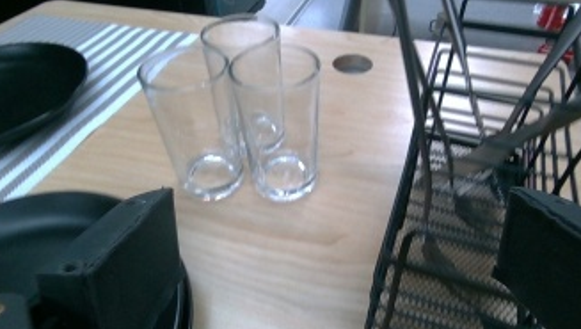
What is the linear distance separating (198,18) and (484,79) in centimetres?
41.8

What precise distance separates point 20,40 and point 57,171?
1.078 feet

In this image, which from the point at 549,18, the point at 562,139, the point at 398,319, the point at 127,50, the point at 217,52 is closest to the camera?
the point at 398,319

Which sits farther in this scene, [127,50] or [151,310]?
[127,50]

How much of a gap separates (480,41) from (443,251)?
76.33 inches

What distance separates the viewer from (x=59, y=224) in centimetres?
28.6

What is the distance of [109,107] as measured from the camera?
1.436ft

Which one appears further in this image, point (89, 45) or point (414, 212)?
point (89, 45)

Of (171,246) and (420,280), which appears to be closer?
(171,246)

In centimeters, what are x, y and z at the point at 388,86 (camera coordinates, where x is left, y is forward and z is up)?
(-11.2, 44.1, 8.9)

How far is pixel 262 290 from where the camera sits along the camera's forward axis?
265 millimetres

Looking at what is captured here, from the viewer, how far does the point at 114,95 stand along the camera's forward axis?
0.457 meters

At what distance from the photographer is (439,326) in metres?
0.229

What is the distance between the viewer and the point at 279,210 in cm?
31.6

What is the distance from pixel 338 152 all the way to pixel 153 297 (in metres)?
0.299

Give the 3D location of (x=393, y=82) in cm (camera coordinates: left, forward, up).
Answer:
(-12.0, 44.7, 9.4)

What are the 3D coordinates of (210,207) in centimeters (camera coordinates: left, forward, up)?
(6.6, 32.4, -3.6)

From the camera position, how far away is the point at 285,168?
0.298m

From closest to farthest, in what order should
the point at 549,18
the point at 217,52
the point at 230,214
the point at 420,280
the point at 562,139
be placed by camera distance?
the point at 420,280 < the point at 217,52 < the point at 230,214 < the point at 562,139 < the point at 549,18

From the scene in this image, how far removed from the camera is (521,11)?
211.0cm

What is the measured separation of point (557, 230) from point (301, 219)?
9.62 inches

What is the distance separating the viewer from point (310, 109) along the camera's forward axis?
0.268 metres

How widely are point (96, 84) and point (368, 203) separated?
0.361 metres
